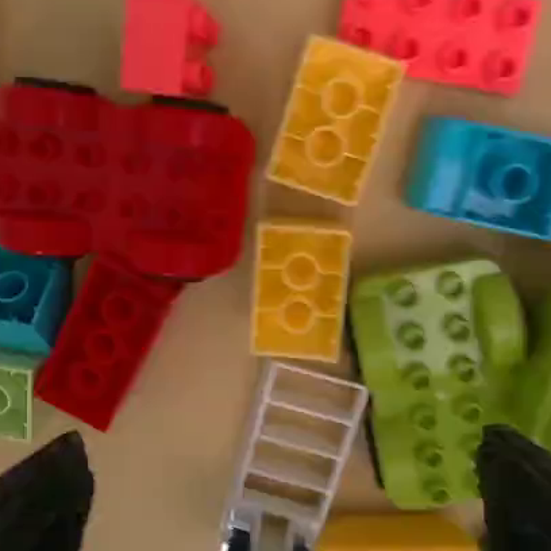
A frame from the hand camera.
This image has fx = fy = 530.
How much space is there between your fingertips and the green block located at (438, 331)?
A) 109mm B) 179mm
A)
how much further does the gripper need to advance to be level with the red block located at (462, 34)
A) 58mm B) 123mm C) 27mm
B)
Relative to the gripper's current aim, how far over and up or down is the blue block located at (497, 178)?
A) right by 71mm and down by 21mm B) left by 71mm and down by 21mm C) left by 71mm and up by 21mm D) right by 71mm and up by 21mm
D)
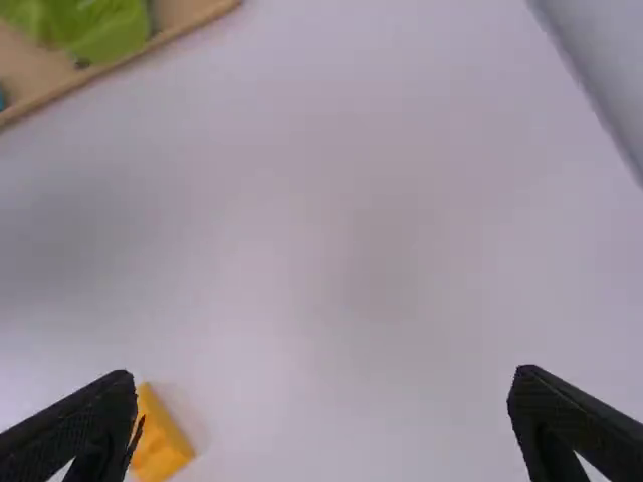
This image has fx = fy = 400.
How much space is there between your fingertips and the wooden tray located at (36, 74)?
A) 539mm B) 355mm C) 234mm D) 819mm
B)
how much further does the gripper need to advance to be level with the studded yellow block located at (164, 451)
A) 168mm B) 103mm
B)
Relative to the gripper's current aim, how far over and up or down is the studded yellow block located at (164, 451)?
A) right by 106mm and up by 163mm B) right by 106mm and down by 163mm C) left by 106mm and up by 163mm D) left by 106mm and down by 163mm
D)
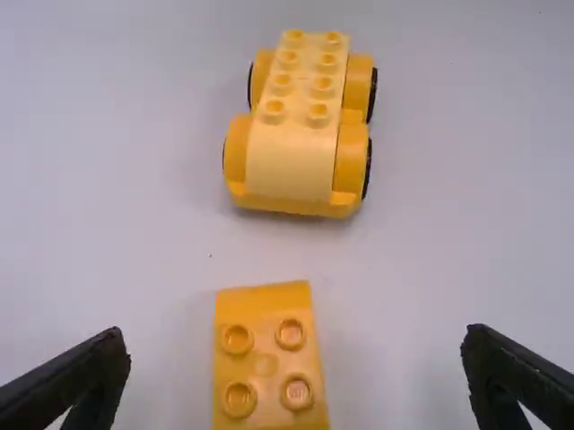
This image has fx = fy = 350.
How much space is there between your fingertips and the yellow block located at (267, 375)?
A) 15mm B) 29mm
A)
